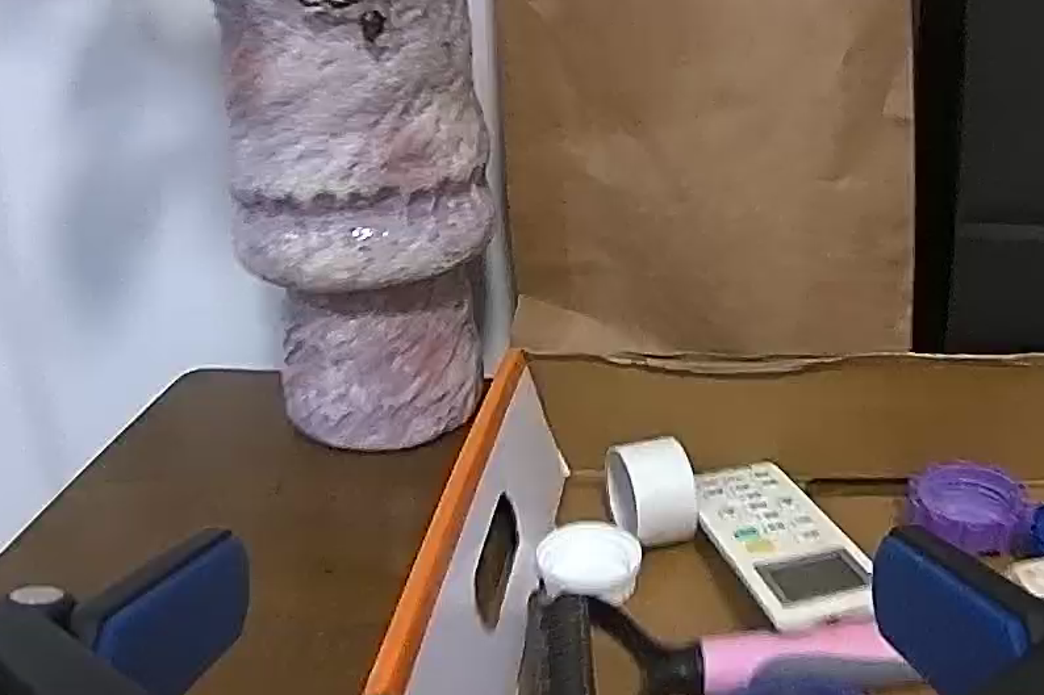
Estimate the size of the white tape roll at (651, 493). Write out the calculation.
Actual span: about 4.4 cm
Edge pixels: (642, 440), (660, 544)
Apparent span = sqrt((660 - 642)^2 + (544 - 440)^2) = 106 px
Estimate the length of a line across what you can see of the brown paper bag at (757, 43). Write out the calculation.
Actual span: about 20.6 cm
Edge pixels: (499, 48), (912, 41)
Apparent span = sqrt((912 - 499)^2 + (48 - 41)^2) = 413 px
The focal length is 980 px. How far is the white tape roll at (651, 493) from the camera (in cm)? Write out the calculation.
Distance from the camera = focal length * actual span / apparent span = 980 * 4.4 / 106 = 40.7 cm
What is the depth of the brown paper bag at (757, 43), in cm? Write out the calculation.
Distance from the camera = focal length * actual span / apparent span = 980 * 20.6 / 413 = 48.9 cm
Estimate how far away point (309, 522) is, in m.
0.44
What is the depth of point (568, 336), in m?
0.51
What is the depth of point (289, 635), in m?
0.36
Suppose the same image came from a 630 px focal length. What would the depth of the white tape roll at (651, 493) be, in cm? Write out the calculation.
Distance from the camera = focal length * actual span / apparent span = 630 * 4.4 / 106 = 26.2 cm
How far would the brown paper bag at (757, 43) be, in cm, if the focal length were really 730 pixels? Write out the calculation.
Distance from the camera = focal length * actual span / apparent span = 730 * 20.6 / 413 = 36.4 cm
